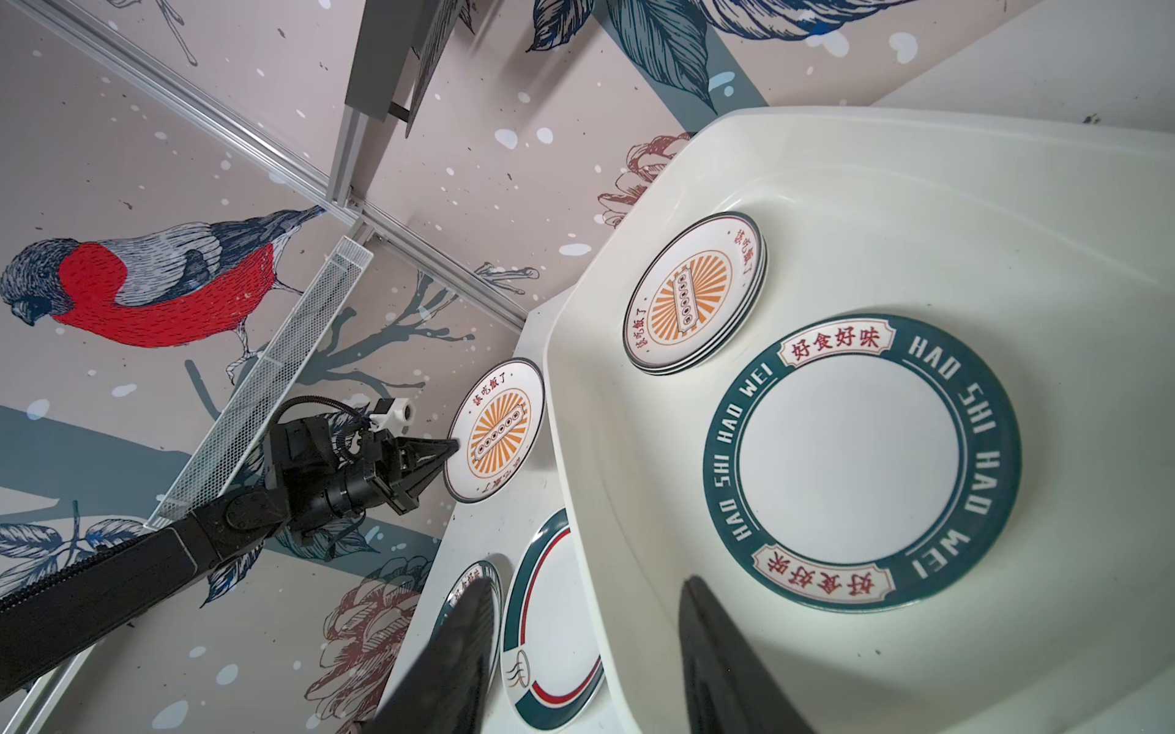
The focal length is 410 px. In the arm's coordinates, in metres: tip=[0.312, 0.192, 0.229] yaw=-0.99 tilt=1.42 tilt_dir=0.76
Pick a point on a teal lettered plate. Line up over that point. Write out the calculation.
Teal lettered plate: pixel (863, 460)
Spot straight below the gripper: (930, 732)
Offset right in the image ≈ 0.036 m (as if seen from straight overhead; perspective puts the point's pixel left of the landing spot)
Offset up in the image ≈ 0.114 m
Image right, in the arm's axes = (cos(yaw), sin(yaw)) = (cos(-0.99), sin(-0.99)) = (0.549, -0.836)
Image up, in the arm's axes = (-sin(yaw), cos(yaw)) = (0.836, 0.549)
Move = offset right × image right + offset up × image up = 0.036 × (0.549, -0.836) + 0.114 × (0.836, 0.549) = (0.115, 0.032) m
New position = tip + move = (0.312, 0.192) + (0.115, 0.032) = (0.427, 0.224) m
Length of the move = √(0.115² + 0.032²) = 0.119 m
Already lined up (within 0.02 m)? 0.119 ≥ 0.02, so no
